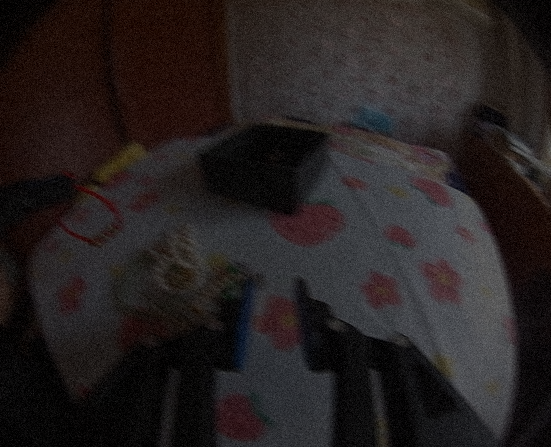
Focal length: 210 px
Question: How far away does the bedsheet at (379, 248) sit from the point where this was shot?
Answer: approx. 18.9 centimeters

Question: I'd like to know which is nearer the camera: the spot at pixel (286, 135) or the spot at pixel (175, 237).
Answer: the spot at pixel (175, 237)

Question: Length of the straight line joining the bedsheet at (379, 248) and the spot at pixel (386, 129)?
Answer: approx. 192.3 centimeters

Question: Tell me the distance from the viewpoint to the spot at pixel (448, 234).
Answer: approx. 19.5 centimeters

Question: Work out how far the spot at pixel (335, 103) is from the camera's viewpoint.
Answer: approx. 170.9 centimeters

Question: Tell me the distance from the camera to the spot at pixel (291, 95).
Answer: approx. 181.4 centimeters

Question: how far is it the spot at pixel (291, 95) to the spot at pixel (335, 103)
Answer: approx. 45.8 centimeters

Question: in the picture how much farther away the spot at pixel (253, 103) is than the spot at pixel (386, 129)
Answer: approx. 43.2 centimeters

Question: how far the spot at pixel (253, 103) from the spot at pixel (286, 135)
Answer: approx. 214.8 centimeters

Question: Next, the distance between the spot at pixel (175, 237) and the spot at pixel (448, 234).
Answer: approx. 30.4 centimeters

